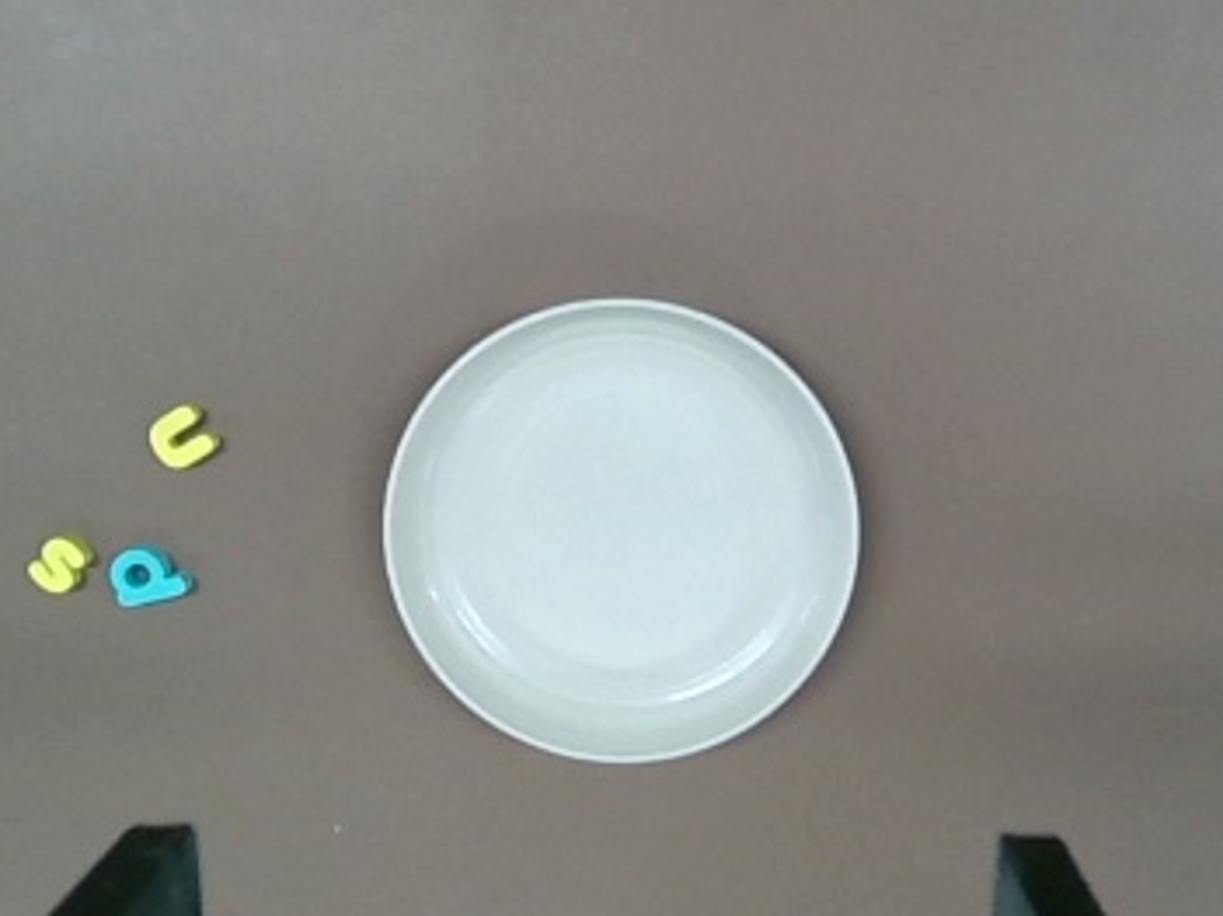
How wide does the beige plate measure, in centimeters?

20.0 centimeters.

